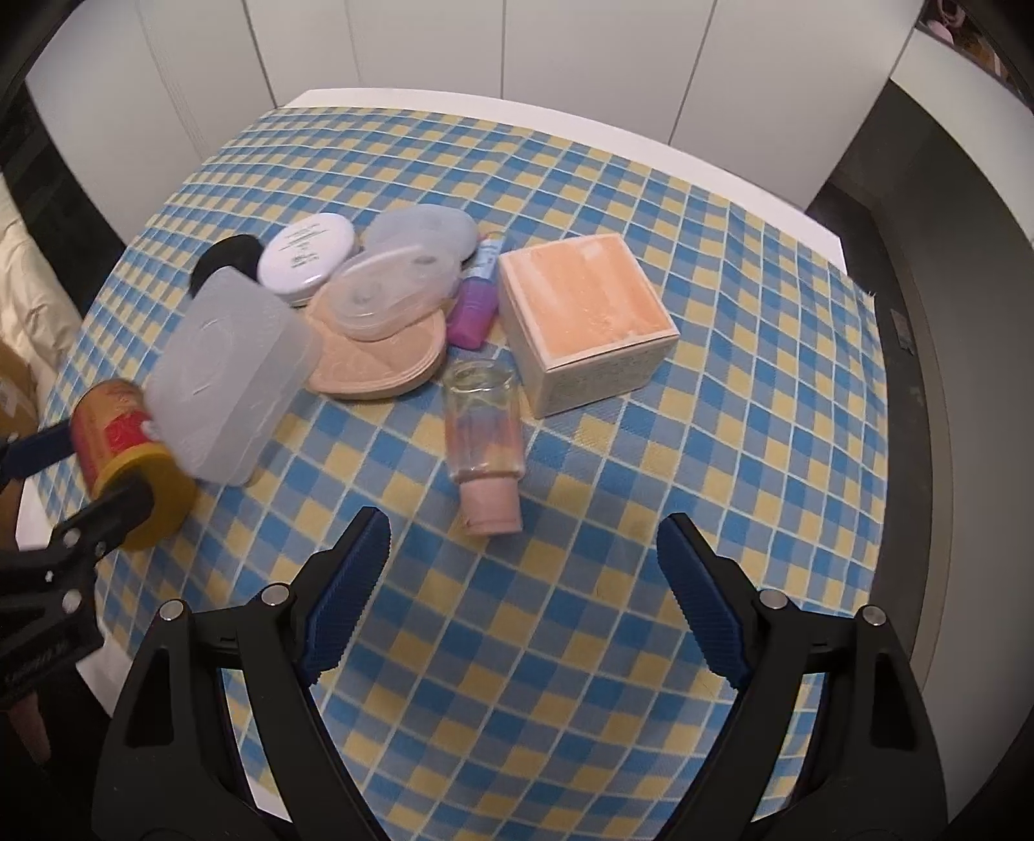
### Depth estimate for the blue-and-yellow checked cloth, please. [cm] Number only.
12.3

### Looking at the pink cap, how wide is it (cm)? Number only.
1.9

